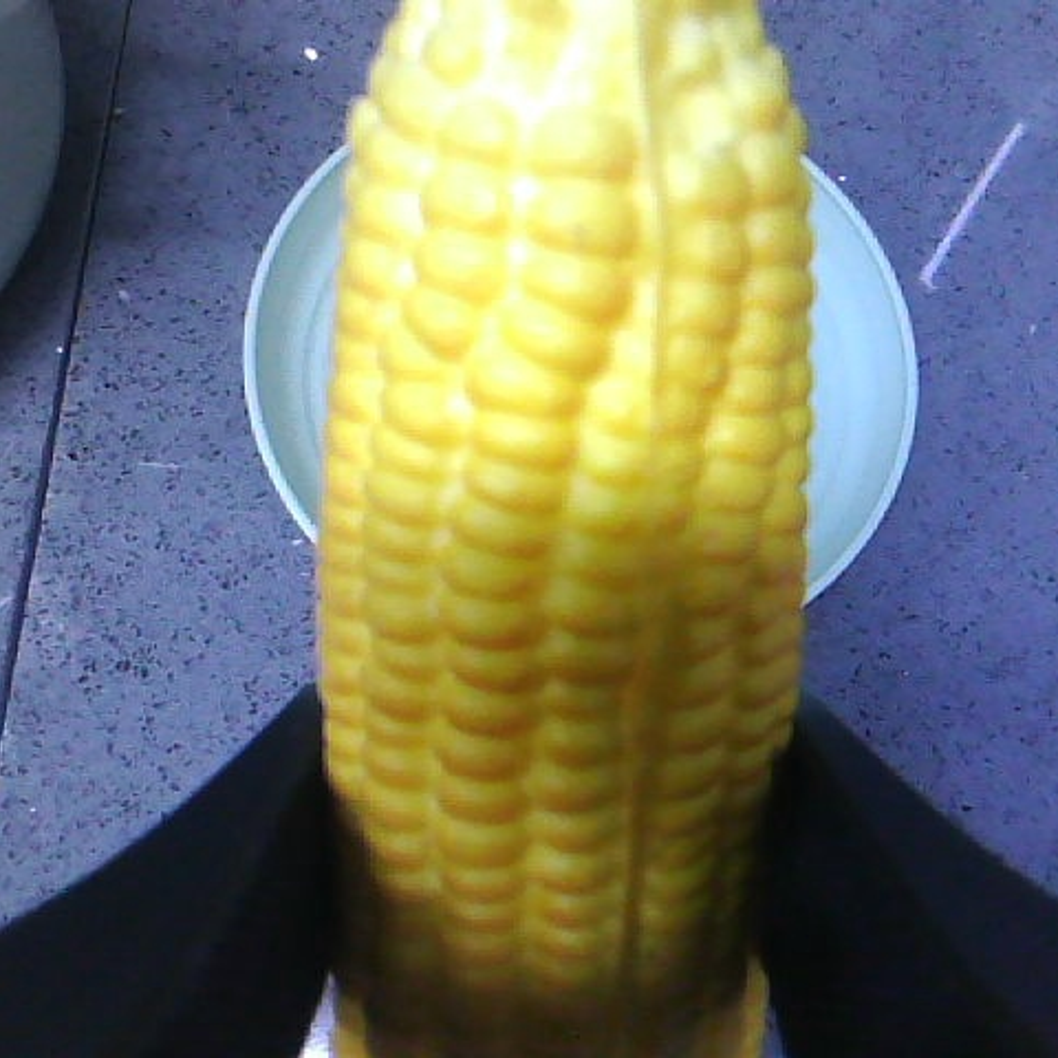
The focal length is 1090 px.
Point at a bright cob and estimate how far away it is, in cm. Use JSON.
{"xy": [565, 512], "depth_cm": 8.3}
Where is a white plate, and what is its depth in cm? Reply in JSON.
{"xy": [862, 342], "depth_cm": 33.9}
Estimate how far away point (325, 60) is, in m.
0.377
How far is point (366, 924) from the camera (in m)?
0.099
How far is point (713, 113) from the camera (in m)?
0.082
